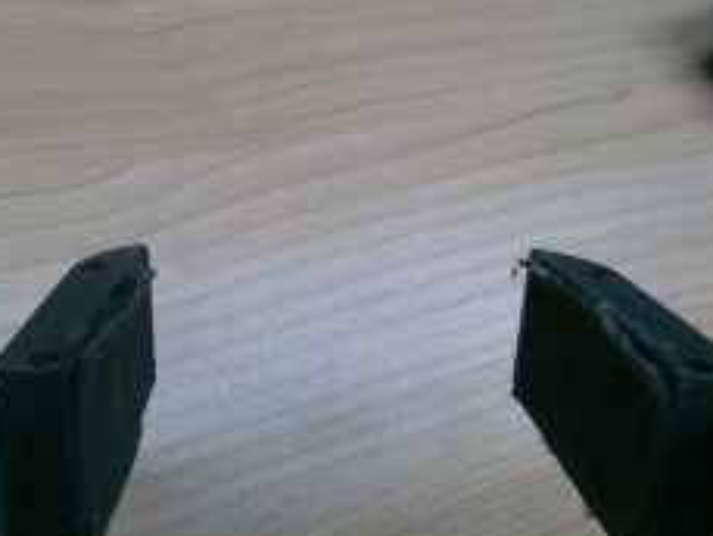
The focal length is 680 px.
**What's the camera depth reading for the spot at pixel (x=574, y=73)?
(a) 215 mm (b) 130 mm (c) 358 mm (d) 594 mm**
(a) 215 mm

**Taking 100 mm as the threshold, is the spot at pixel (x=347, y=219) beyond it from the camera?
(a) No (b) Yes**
(b) Yes

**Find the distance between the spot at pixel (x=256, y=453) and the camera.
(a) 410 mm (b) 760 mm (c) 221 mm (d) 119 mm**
(d) 119 mm

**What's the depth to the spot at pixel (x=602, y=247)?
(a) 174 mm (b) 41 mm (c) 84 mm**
(a) 174 mm

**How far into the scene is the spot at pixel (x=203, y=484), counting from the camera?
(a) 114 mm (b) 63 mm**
(a) 114 mm

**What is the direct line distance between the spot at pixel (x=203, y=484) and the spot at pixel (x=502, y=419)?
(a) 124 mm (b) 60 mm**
(b) 60 mm

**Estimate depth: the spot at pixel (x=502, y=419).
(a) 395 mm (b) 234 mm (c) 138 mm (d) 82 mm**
(c) 138 mm

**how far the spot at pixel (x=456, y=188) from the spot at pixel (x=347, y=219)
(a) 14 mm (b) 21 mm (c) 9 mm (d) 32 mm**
(d) 32 mm

